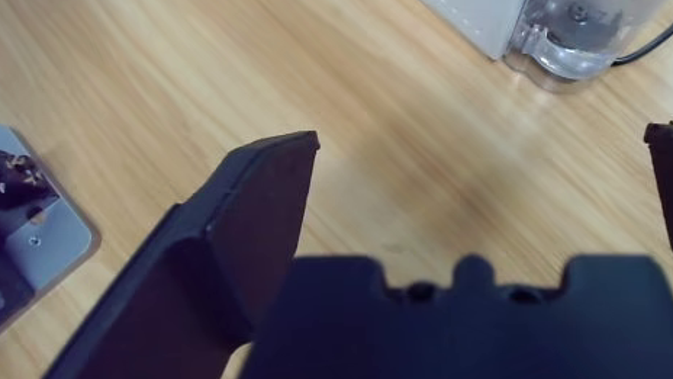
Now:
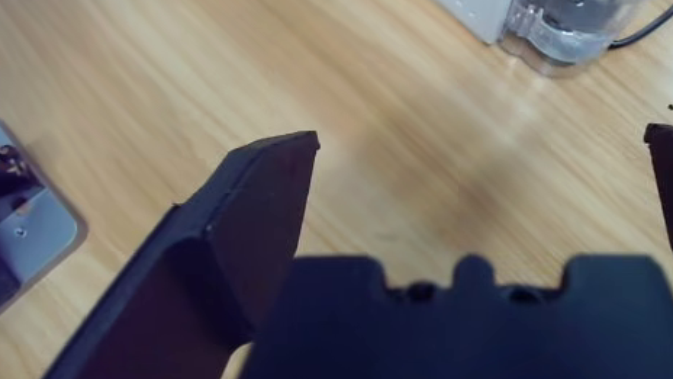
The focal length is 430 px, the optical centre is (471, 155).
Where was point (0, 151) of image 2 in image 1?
[17, 162]
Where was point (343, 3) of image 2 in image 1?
[352, 19]
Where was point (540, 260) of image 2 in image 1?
[541, 271]
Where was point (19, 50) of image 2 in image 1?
[35, 61]
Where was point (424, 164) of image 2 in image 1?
[430, 177]
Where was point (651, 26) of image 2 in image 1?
[654, 44]
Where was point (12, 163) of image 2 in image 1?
[28, 173]
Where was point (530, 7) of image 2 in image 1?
[535, 26]
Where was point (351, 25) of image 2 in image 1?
[360, 40]
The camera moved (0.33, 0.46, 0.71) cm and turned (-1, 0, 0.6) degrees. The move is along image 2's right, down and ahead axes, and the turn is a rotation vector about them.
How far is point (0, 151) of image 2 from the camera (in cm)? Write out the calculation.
Match in image 1: (17, 162)
Lens distortion: too large to triangulate
Depth by eye ≈ 23.5 cm
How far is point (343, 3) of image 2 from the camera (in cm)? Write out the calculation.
Match in image 1: (352, 19)
Lens distortion: small
Without the rotation = (352, 19) rotated by (1, 0, -0.6) degrees = (350, 12)
Parallax in y = 12 − 3 = 9 px, too small to triangulate
Depth by eye ≈ 32.2 cm
